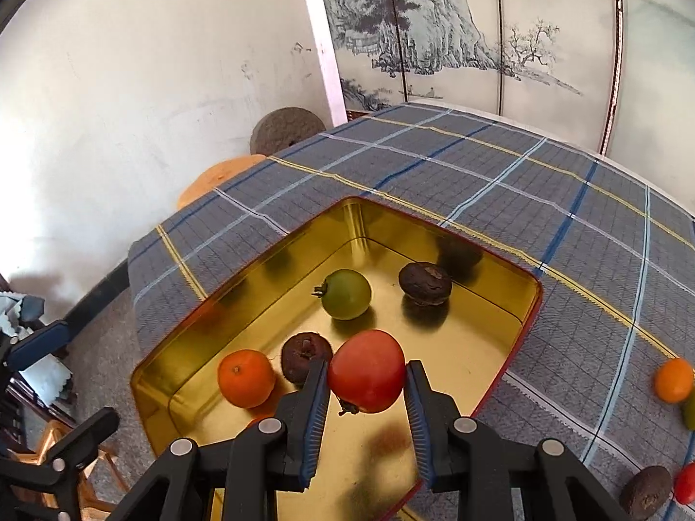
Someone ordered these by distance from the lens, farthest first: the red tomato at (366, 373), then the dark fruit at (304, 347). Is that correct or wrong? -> Wrong
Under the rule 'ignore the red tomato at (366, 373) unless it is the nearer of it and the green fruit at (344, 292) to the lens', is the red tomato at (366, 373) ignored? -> No
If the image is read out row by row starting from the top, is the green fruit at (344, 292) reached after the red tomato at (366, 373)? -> No
